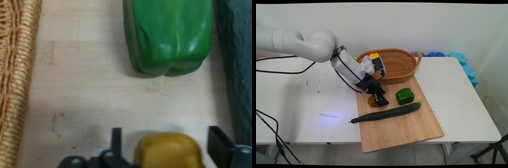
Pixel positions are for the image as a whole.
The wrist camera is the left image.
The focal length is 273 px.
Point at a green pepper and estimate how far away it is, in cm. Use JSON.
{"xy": [170, 36], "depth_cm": 20.4}
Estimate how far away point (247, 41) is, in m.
0.233
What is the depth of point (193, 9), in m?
0.207
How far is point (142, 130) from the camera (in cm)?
23.9
